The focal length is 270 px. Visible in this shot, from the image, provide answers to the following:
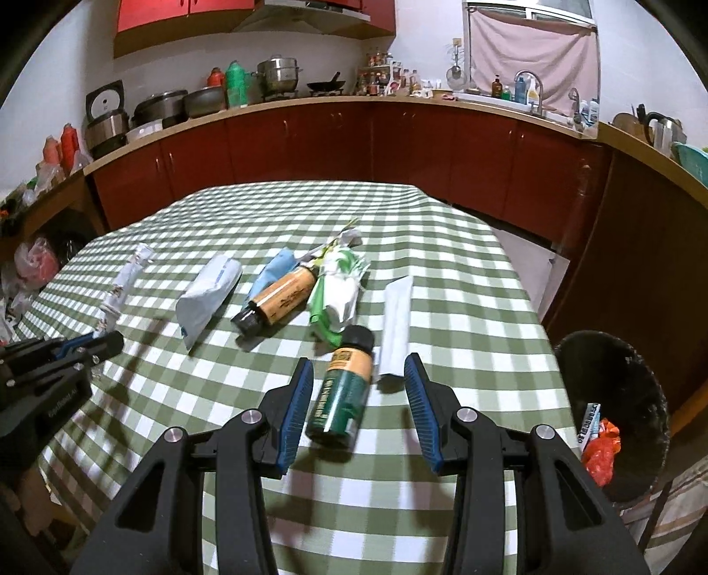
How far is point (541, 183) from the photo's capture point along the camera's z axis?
1191mm

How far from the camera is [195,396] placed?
0.147 meters

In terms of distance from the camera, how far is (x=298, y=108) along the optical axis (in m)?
1.246

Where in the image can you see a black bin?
[620, 376]

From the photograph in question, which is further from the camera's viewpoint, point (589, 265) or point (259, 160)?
point (259, 160)

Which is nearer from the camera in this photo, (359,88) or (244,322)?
(244,322)

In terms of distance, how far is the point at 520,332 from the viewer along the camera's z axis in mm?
174

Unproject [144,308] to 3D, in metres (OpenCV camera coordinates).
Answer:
(-0.218, 0.010, 0.214)

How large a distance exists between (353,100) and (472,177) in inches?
36.66

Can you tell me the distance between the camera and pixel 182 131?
0.866 m

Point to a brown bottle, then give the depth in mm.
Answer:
(277, 301), 184 mm

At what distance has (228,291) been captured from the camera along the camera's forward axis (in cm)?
21.2

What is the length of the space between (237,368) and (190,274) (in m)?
0.150

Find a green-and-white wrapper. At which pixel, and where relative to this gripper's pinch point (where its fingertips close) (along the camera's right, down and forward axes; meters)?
[339,292], offset (-0.013, -0.040, 0.046)

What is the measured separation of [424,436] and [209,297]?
17.8cm

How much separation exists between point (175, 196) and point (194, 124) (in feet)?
1.177

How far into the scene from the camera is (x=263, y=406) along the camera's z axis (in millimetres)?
84

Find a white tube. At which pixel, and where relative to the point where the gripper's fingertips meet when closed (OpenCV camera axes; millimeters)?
(395,323), offset (22, -20, 42)

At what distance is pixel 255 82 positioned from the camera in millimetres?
1209

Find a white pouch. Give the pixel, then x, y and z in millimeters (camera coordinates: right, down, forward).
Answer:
[208,294], at (-113, -3, 184)

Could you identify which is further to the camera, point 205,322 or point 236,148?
point 236,148

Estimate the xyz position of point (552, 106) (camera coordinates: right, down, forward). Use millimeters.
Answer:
(1380, -1364, 1181)

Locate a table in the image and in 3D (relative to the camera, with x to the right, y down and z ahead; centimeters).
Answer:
(447, 283), at (7.3, -1.2, 21.3)
